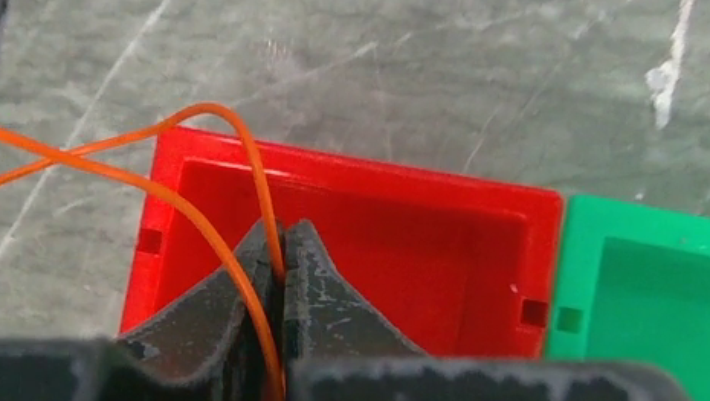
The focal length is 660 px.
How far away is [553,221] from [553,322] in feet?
0.092

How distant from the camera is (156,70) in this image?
10.63 inches

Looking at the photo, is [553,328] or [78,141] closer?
[553,328]

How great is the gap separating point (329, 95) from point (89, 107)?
0.334 ft

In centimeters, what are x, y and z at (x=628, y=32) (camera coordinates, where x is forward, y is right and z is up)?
(26.9, 11.0, 6.8)

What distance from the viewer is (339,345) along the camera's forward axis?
0.080 meters

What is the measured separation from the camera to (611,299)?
0.265m

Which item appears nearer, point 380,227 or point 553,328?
point 553,328

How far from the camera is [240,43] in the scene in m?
0.270

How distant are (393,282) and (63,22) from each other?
0.177 metres

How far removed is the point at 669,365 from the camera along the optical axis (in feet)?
0.870

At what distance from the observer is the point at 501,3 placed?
0.883ft

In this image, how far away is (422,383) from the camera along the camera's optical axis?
1.33 inches

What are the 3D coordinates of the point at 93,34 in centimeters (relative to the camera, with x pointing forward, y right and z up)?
(27.0, -11.2, 7.1)

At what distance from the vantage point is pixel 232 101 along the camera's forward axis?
0.270 m

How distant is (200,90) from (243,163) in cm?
9.2

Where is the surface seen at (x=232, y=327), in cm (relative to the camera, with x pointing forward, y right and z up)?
(8.4, -1.6, -1.6)

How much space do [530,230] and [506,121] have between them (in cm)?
8.9

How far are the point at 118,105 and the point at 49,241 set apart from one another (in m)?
0.064

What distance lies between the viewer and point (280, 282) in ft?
0.348
